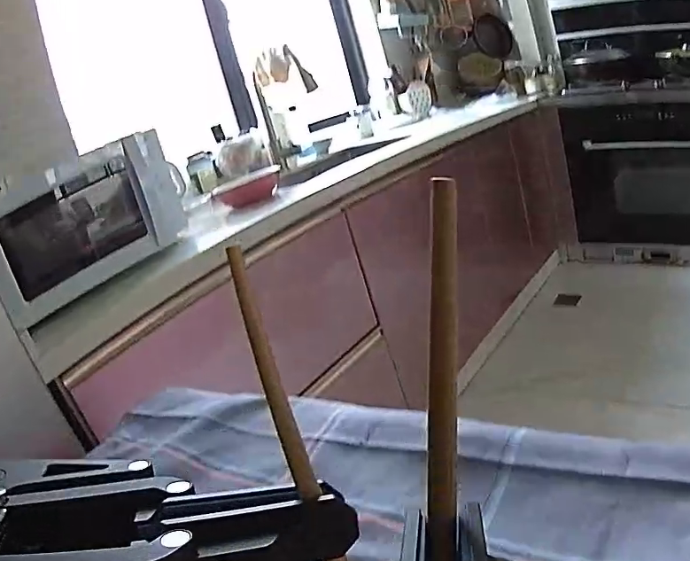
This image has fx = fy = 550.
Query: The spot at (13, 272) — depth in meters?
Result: 0.86
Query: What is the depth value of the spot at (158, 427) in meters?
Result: 0.55
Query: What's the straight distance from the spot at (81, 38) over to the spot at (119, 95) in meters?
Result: 0.23
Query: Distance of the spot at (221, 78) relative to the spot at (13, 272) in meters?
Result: 1.20
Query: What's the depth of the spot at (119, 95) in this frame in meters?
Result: 1.52
